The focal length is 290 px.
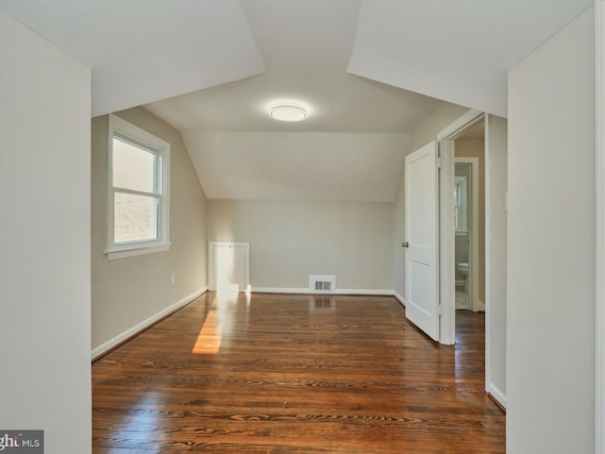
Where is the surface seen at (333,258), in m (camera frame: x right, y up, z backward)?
(0.50, -0.51, -4.64)

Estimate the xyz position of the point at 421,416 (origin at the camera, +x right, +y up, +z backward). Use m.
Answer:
(0.70, -1.11, -1.70)

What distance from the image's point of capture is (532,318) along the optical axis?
1.17 metres

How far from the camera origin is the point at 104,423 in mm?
1674

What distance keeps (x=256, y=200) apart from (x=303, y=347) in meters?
2.67

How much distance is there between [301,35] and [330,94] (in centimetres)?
85

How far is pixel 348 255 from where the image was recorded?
4.61m

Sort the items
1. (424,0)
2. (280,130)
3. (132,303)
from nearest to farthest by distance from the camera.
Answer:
(424,0) < (132,303) < (280,130)

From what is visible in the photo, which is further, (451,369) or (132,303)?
(132,303)

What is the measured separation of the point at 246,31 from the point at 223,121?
5.77 ft

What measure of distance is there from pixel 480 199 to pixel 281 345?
10.8 ft

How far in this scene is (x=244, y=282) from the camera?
184 inches

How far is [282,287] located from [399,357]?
2.54m

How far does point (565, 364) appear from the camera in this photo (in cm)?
101

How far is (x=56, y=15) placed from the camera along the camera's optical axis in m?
1.06

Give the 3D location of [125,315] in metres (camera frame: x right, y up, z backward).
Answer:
(-1.67, -0.84, -2.81)

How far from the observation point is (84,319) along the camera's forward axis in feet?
4.36

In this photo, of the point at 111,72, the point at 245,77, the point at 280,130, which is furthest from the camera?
the point at 280,130

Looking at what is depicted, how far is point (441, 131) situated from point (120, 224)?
3201 mm

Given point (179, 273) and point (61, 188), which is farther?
point (179, 273)

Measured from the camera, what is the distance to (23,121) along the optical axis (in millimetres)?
1052

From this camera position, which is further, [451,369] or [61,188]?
[451,369]

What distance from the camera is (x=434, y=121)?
2.90m
